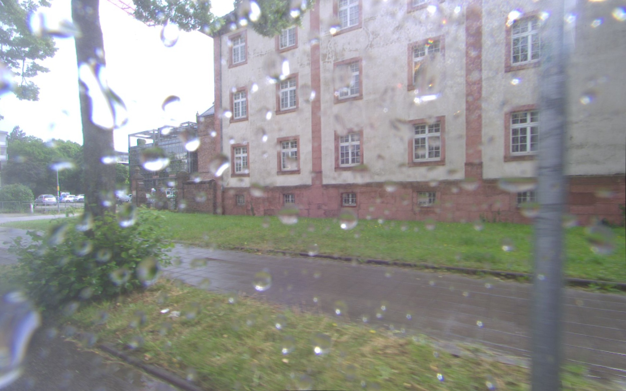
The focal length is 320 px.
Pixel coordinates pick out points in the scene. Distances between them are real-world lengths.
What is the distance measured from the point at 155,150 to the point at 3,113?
7153 centimetres

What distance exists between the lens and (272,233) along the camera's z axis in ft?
32.3

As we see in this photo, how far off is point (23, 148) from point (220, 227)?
292ft

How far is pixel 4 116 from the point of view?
43.8 ft

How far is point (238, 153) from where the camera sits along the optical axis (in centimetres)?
2077

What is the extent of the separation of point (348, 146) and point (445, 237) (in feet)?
30.1

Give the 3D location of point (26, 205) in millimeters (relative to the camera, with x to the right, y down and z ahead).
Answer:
(-29746, 436, 33145)

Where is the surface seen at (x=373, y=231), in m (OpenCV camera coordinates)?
(1.77, 0.85, 9.47)

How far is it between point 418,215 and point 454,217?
4.92 ft

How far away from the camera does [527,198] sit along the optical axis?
12.2 meters

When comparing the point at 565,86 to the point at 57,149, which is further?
the point at 57,149

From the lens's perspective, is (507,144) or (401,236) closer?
(401,236)

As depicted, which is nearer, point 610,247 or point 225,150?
point 610,247

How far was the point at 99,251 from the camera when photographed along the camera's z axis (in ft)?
14.6

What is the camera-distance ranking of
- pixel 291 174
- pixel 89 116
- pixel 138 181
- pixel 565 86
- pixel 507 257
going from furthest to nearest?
1. pixel 138 181
2. pixel 291 174
3. pixel 507 257
4. pixel 89 116
5. pixel 565 86

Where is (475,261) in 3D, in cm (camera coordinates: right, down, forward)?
(281, 100, 555)

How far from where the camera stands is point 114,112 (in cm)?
484

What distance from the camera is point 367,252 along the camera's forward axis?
6.58m

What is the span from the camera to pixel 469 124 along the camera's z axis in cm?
1309

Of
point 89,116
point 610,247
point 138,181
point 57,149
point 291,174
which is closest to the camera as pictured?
point 89,116

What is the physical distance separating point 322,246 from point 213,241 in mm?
3189

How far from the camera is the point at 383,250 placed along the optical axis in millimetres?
6635

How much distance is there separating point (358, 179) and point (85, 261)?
503 inches
